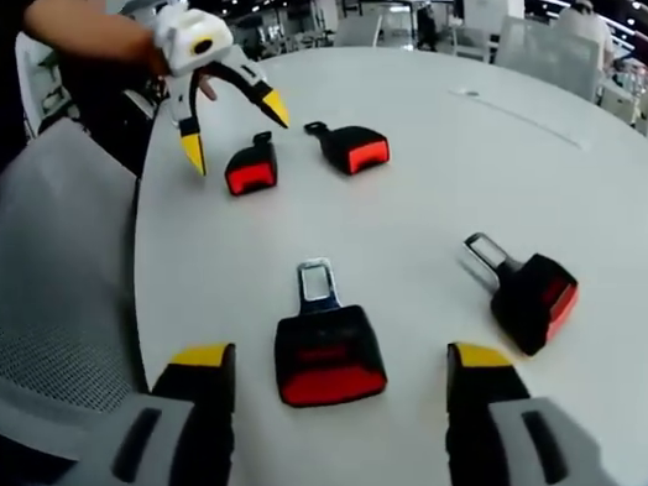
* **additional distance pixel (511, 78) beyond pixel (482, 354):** 46 cm.
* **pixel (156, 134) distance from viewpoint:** 55 cm.
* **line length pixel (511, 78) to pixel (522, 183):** 69 cm.
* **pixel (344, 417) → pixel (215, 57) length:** 34 cm.
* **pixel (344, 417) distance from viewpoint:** 11 cm.
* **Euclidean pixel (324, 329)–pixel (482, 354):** 7 cm.
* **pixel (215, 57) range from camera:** 22 cm.
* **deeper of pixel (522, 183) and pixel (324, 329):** Pixel (522, 183).
